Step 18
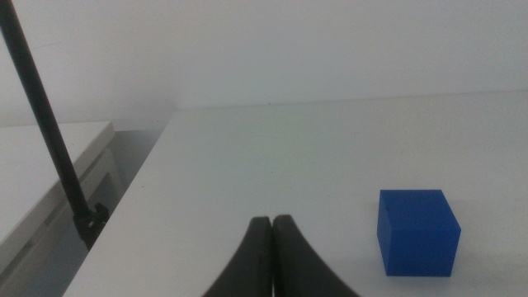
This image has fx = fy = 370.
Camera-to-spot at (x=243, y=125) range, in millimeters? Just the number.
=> 566
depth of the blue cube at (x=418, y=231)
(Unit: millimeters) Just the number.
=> 280
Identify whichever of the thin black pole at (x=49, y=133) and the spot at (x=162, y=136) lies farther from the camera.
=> spot at (x=162, y=136)
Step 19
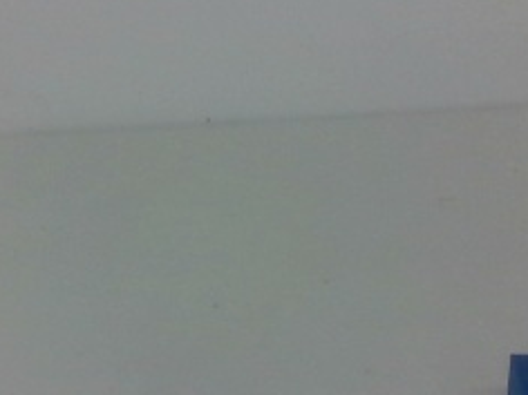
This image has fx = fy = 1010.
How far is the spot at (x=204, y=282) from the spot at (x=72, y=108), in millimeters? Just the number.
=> 205
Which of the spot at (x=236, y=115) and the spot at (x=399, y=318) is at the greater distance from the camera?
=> spot at (x=236, y=115)
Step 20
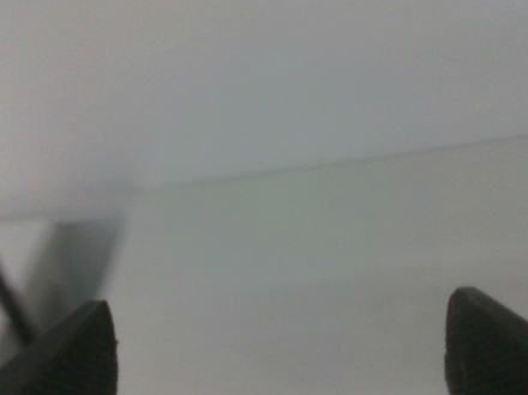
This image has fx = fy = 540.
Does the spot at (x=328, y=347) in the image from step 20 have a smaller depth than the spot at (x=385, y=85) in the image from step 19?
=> yes
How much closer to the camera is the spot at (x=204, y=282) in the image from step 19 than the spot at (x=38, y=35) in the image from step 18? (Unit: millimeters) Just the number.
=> 122
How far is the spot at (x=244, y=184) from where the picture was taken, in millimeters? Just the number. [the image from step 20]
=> 686
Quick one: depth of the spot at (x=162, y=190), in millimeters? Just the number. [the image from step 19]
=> 551
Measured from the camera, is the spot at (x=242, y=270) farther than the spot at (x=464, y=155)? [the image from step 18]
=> no
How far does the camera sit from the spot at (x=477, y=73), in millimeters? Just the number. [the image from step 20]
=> 632
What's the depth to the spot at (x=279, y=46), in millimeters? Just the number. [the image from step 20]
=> 605
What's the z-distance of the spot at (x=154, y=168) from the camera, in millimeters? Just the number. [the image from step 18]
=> 483
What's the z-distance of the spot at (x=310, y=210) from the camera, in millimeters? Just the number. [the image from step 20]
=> 617
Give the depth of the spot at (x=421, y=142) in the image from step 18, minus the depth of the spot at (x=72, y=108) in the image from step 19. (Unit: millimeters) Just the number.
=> -141
